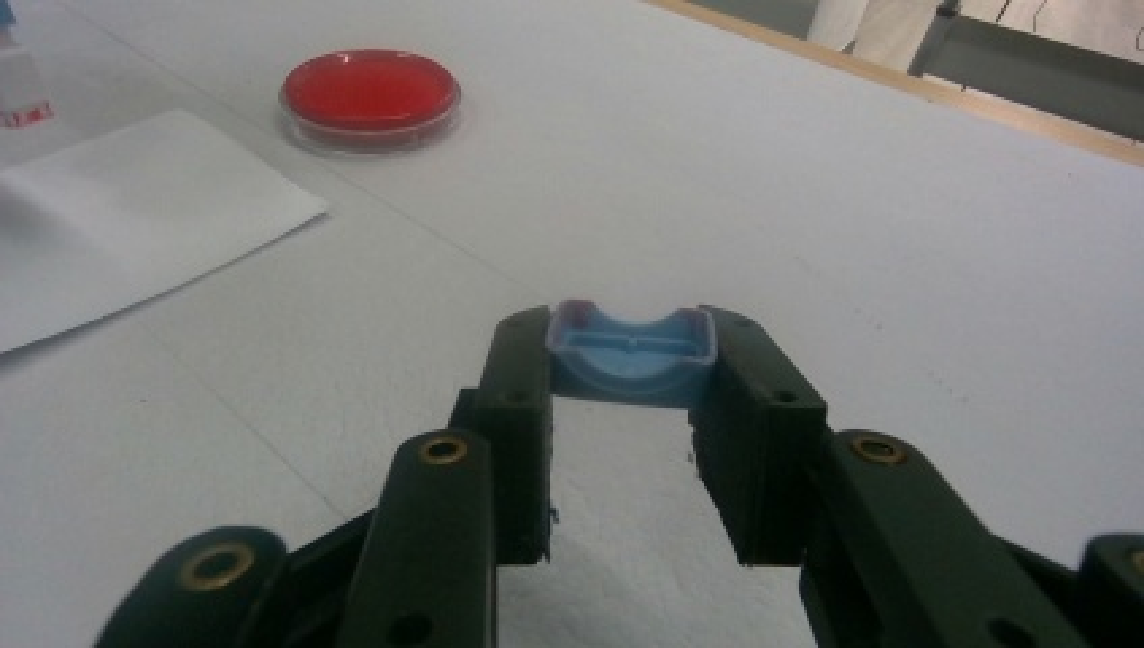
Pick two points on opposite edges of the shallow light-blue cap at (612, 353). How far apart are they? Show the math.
Physical size ≈ 2.3 cm
Endpoints: (547, 349), (717, 360)
Size in pixels = √((717 - 547)² + (360 - 349)²) = 170 px
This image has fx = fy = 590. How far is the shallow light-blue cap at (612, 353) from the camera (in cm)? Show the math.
Depth = focal length · physical size / size in pixels = 590 · 2.3 / 170 = 8.0 cm
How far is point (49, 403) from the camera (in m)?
0.153
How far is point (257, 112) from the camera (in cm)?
26.8
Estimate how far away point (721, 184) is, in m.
0.262
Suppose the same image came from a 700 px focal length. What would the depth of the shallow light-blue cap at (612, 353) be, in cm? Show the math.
Depth = focal length · physical size / size in pixels = 700 · 2.3 / 170 = 9.5 cm
